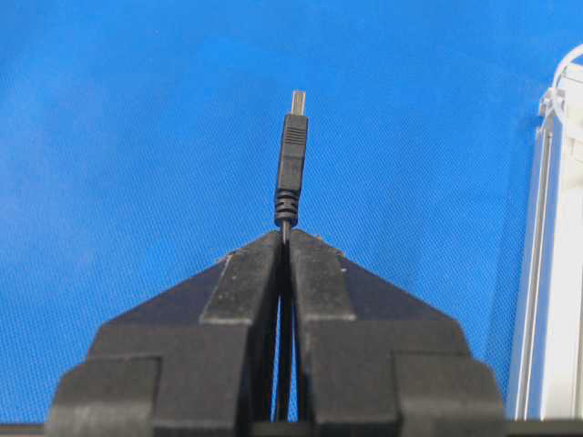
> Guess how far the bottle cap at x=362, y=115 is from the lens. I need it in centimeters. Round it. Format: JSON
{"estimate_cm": null}
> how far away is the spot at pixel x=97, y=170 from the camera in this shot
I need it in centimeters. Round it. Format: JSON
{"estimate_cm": 27}
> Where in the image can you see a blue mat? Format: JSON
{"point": [137, 137]}
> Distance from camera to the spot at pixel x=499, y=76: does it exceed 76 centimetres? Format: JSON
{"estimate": false}
